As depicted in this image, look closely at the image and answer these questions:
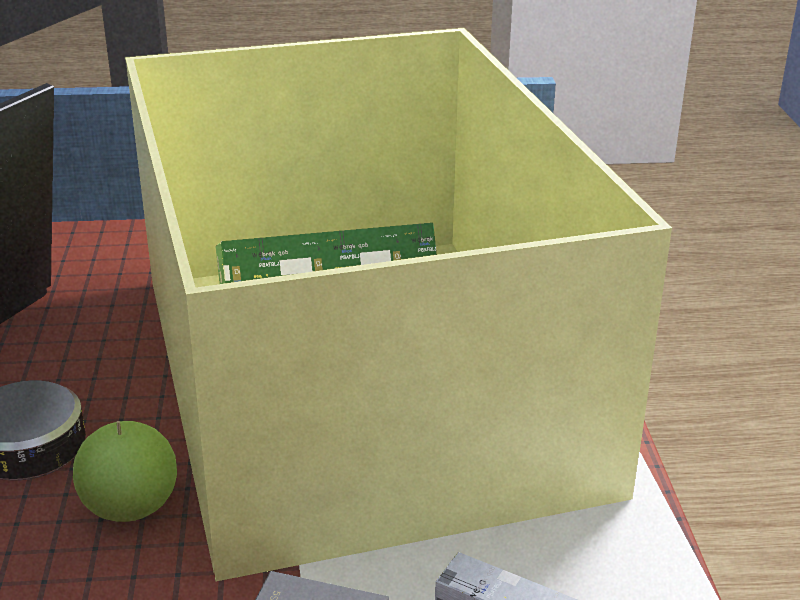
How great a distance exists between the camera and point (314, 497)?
0.753 metres

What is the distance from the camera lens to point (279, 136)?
1.048 meters

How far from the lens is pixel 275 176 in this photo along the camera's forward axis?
1067mm

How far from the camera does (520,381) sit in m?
0.752

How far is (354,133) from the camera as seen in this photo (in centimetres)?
106.7

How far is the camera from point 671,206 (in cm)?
296.9

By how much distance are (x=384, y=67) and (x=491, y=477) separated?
0.422 m

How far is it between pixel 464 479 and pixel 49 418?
31.3cm

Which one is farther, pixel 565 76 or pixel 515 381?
pixel 565 76

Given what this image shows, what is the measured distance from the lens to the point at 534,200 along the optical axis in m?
0.926

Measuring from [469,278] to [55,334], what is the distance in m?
0.471

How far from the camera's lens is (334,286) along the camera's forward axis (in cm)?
67.6

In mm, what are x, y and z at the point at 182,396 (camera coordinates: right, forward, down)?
(-158, 848, 70)

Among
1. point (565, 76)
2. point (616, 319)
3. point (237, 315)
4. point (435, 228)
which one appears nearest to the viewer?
point (237, 315)

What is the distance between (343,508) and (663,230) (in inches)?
10.73

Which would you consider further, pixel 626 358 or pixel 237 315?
pixel 626 358

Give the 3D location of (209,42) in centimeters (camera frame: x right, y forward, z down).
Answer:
(-65.6, 401.8, -88.7)

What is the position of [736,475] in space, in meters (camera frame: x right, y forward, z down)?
(0.596, 2.065, 0.311)

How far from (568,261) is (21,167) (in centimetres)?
49.1

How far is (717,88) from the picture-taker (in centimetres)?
367.9

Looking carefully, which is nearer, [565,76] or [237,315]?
[237,315]

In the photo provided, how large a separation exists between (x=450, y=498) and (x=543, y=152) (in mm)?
280

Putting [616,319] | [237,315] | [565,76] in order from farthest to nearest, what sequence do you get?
[565,76] → [616,319] → [237,315]
